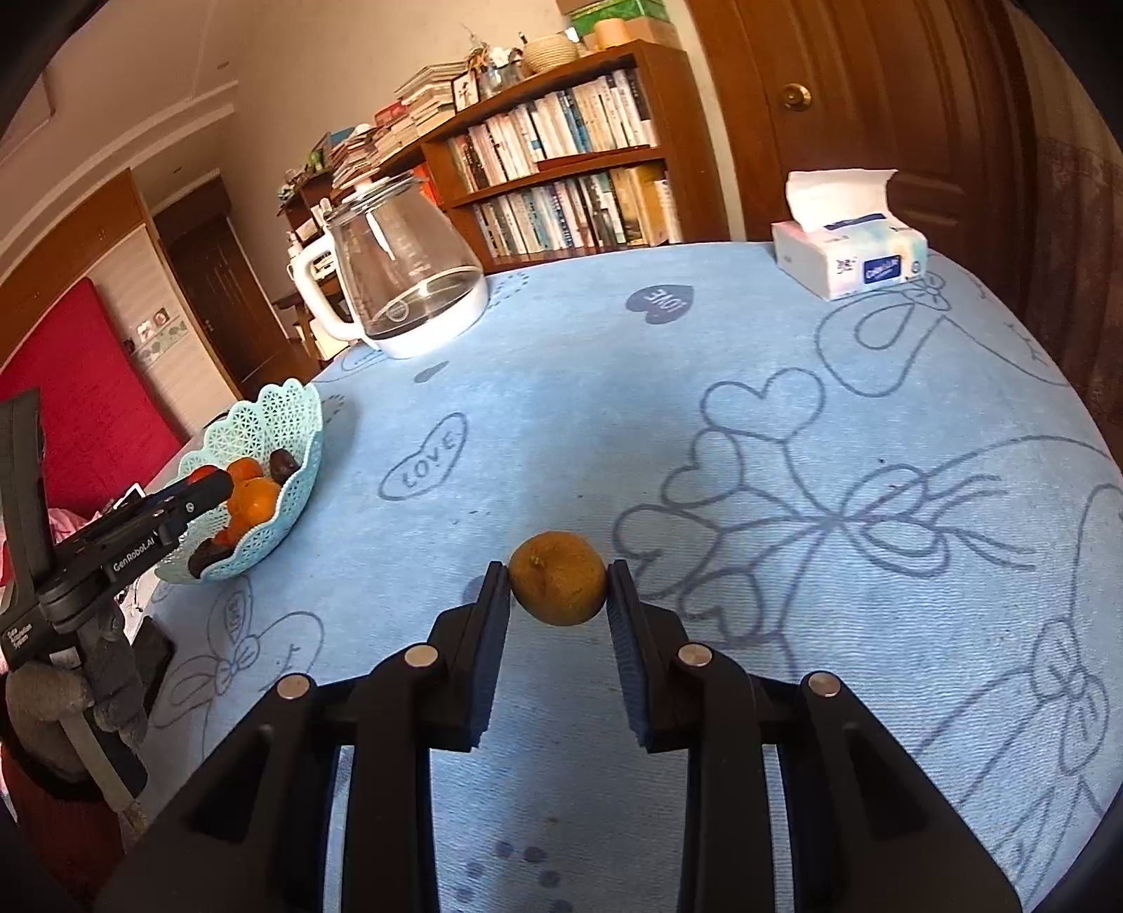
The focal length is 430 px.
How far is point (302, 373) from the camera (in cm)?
329.9
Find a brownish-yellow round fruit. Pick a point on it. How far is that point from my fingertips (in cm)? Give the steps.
Where the fingertips would meet: pixel (562, 581), depth ≈ 12.9 cm
Brownish-yellow round fruit: pixel (555, 569), depth ≈ 11.4 cm
Forward = object depth - fingertip depth = 11.4 - 12.9 = -1.5 cm
Right of the fingertips ≈ -0.2 cm
Down from the fingertips ≈ -0.8 cm
Distance = √(forward² + right² + down²) = √((-1.5)² + (-0.2)² + (-0.8)²) = 1.7 cm
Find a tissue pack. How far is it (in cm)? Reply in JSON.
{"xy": [844, 242], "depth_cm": 25.5}
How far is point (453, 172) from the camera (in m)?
1.17
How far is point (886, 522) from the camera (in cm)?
15.2
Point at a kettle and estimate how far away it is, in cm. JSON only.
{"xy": [415, 286], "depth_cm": 39.4}
